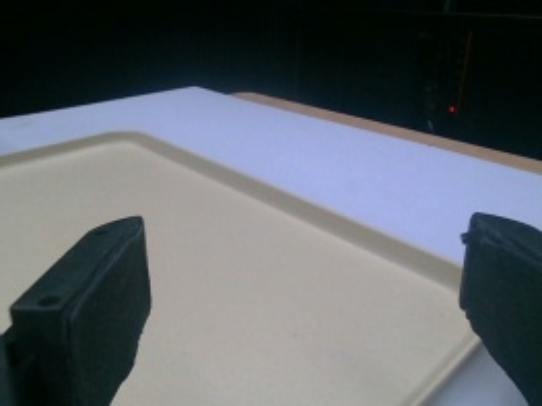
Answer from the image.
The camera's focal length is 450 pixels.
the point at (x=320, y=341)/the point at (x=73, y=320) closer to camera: the point at (x=73, y=320)
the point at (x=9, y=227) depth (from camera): 28.9cm
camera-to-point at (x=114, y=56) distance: 101.9cm
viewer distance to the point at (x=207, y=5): 118.9cm
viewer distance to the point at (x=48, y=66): 91.1cm
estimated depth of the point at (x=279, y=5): 139.4cm
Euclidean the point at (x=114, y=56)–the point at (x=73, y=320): 106.7cm
